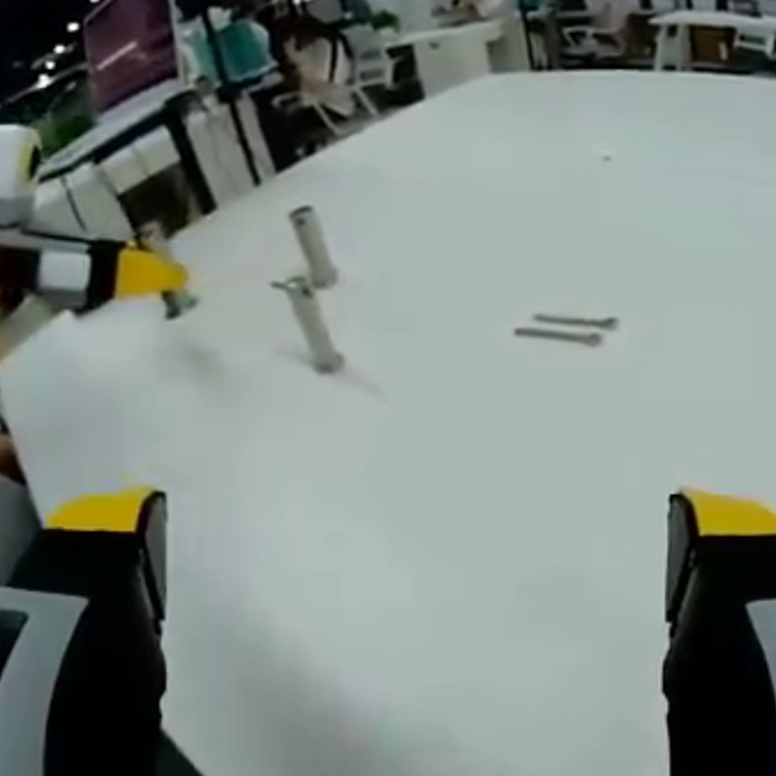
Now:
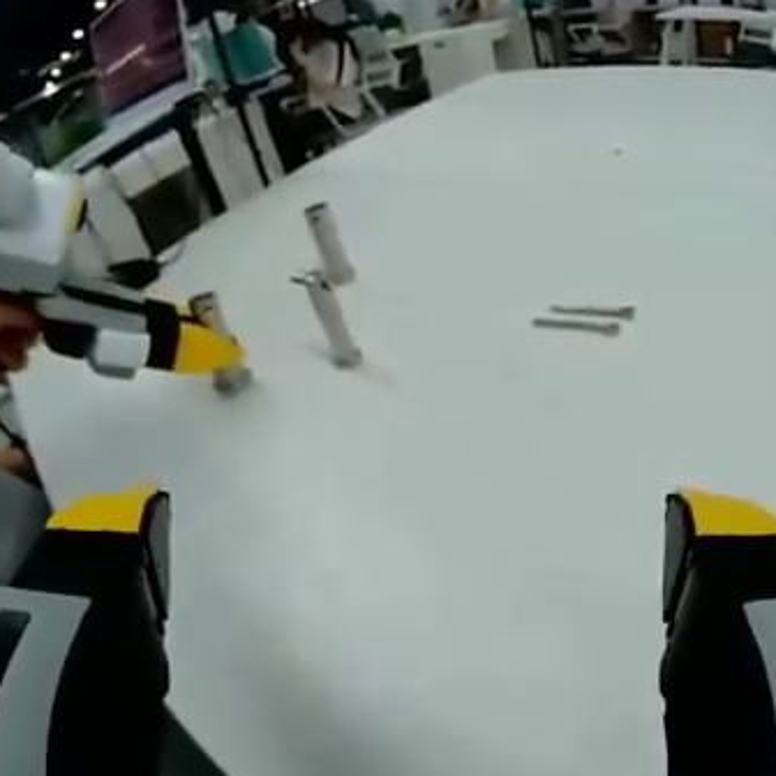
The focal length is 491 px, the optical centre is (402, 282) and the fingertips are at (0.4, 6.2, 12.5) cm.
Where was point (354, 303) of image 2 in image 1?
[336, 307]
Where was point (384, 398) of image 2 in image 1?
[368, 404]
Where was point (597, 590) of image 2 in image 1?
[582, 597]
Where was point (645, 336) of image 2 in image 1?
[631, 344]
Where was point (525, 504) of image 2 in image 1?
[507, 512]
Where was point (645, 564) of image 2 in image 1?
[640, 570]
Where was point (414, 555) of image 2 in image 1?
[394, 562]
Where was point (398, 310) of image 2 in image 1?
[383, 312]
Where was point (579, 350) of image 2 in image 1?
[565, 357]
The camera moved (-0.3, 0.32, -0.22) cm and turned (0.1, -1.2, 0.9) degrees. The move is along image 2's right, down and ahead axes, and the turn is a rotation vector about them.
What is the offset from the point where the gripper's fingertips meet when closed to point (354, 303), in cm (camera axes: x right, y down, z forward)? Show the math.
Match in image 1: (336, 307)
Lens distortion: small
With the camera's turn undone = (336, 307) rotated by (-0.1, 1.2, -0.9) degrees = (347, 309)
Shift in x = 347 - 354 = -7 px, too small to triangulate
Estimated depth ≈ 36.4 cm
Right of the camera = (x - centre x) × depth / focal length = (354 - 402) × 36.4 / 491 = -3.6 cm
Down from the camera = (y - centre y) × depth / focal length = (303 - 282) × 36.4 / 491 = 1.6 cm
Offset = (right, down, depth) - fingertips = (-3.6, 1.6, 36.4) - (0.4, 6.2, 12.5) = (-4.0, -4.6, 23.9) cm
Would the fingertips close on that exact spot? no
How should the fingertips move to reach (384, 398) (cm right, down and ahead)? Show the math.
Match in image 1: (368, 404)
Lens distortion: small
With the camera's turn undone = (368, 404) rotated by (-0.1, 1.2, -0.9) degrees = (380, 405)
Shift in y = 405 - 398 = 7 px, too small to triangulate
Estimated depth ≈ 26.9 cm
Right of the camera = (x - centre x) × depth / focal length = (384 - 402) × 26.9 / 491 = -1.0 cm
Down from the camera = (y - centre y) × depth / focal length = (398 - 282) × 26.9 / 491 = 6.4 cm
Offset = (right, down, depth) - fingertips = (-1.0, 6.4, 26.9) - (0.4, 6.2, 12.5) = (-1.4, 0.2, 14.4) cm
Would the fingertips close on that exact spot? no
